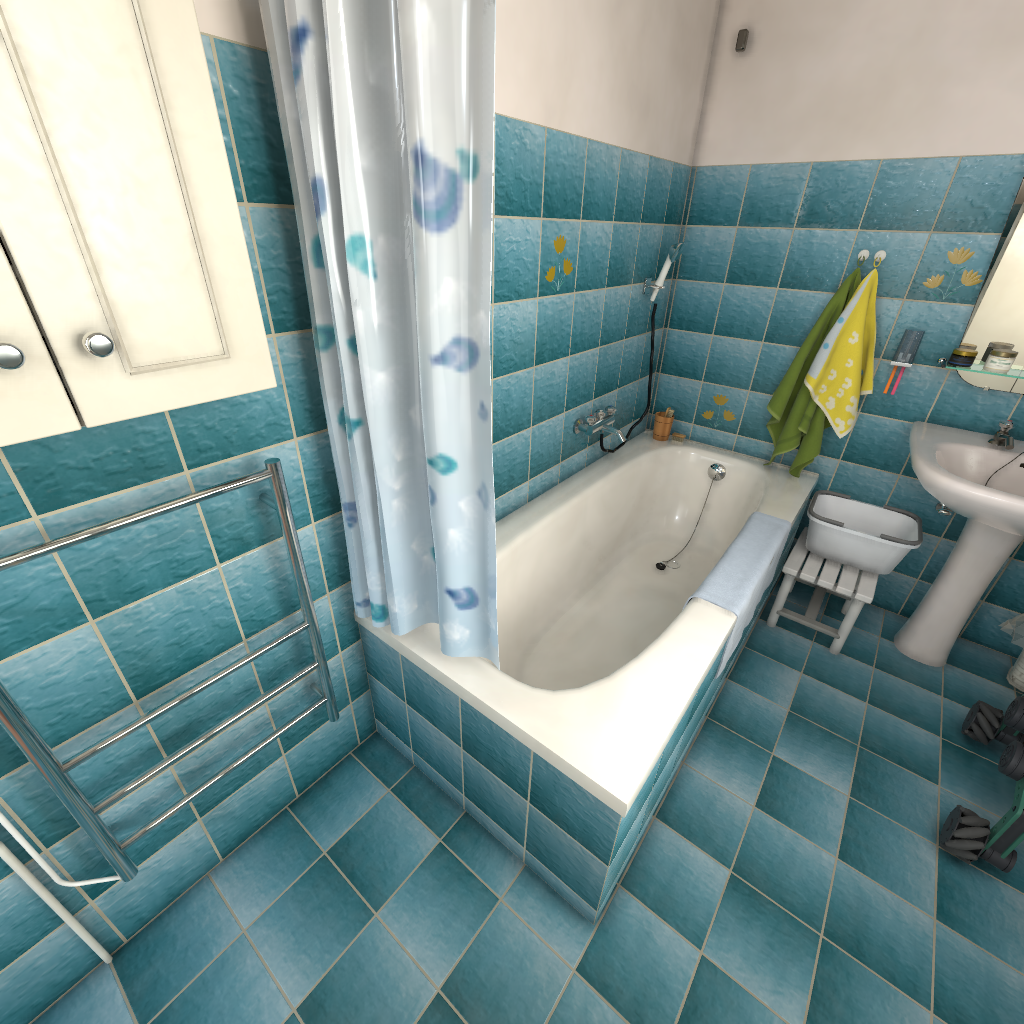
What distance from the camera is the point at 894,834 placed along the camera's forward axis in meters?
1.283

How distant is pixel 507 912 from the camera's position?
1.114 meters

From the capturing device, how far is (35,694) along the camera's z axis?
767mm

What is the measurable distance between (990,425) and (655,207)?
1358 mm

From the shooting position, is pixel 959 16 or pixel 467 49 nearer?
pixel 467 49

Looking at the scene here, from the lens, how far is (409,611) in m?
1.108

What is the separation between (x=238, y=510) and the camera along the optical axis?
36.44 inches

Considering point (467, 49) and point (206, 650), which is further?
point (206, 650)

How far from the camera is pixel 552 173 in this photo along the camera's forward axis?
1.290 m

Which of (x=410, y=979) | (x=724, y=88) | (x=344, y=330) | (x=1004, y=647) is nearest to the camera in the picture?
(x=344, y=330)

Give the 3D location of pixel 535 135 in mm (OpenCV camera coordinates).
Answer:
(58, -922, 1198)

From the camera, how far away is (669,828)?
4.203 feet

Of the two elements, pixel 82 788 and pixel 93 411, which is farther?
pixel 82 788

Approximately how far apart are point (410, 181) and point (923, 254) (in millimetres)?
1771

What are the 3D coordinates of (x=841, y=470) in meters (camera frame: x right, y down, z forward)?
(1.319, -0.166, 1.958)

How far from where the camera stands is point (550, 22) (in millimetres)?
1120

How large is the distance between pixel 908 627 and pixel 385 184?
2.206m

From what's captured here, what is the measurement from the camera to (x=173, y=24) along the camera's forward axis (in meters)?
0.539

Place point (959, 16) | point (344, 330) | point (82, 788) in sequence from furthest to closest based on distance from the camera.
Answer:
1. point (959, 16)
2. point (82, 788)
3. point (344, 330)

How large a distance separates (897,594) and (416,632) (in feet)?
6.523

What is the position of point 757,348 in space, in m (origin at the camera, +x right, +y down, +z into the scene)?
(0.993, -0.661, 1.978)

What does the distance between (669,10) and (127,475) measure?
191.2cm

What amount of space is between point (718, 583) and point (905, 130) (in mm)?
1514
